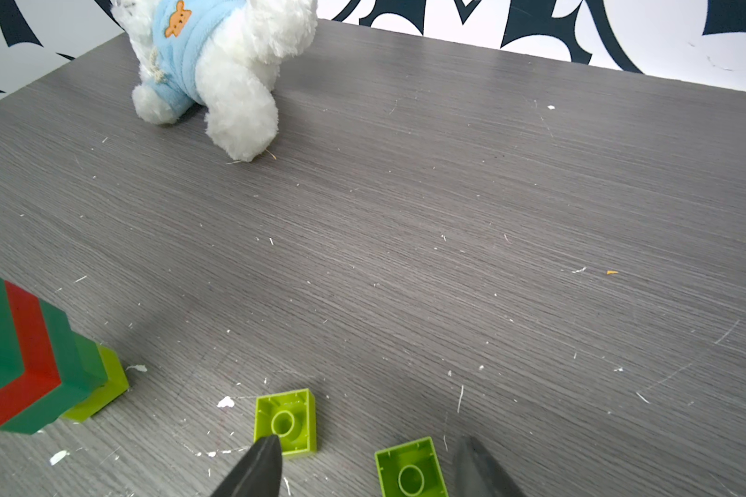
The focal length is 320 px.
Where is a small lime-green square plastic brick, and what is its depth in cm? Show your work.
Location: (412, 485)
Endpoints: (382, 491), (441, 474)
Apparent size = √((441 − 382)² + (491 − 474)²) = 61 px
Physical size ≈ 3.1 cm
Depth = focal length × physical size ÷ apparent size = 320 × 3.1 ÷ 61 = 16.3 cm
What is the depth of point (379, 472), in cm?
16.1
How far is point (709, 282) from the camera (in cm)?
22.9
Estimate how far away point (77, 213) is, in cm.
32.3
